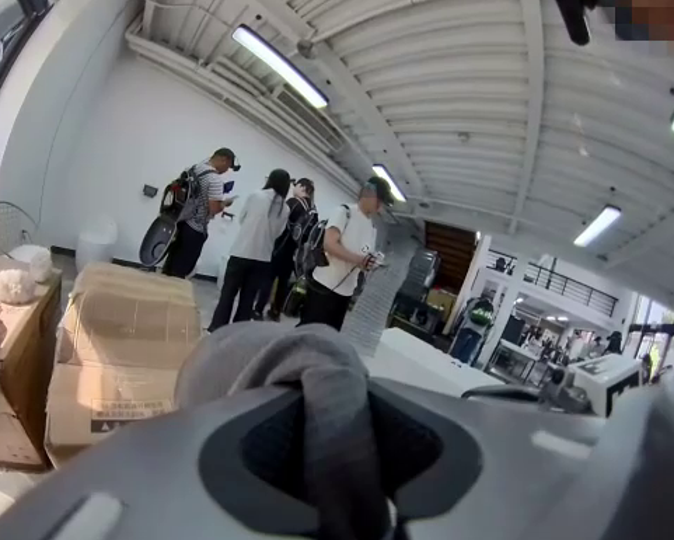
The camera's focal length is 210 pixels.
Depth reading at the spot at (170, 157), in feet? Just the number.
6.5
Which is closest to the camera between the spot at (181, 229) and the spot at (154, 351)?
spot at (154, 351)
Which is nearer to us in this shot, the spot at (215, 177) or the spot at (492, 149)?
spot at (215, 177)
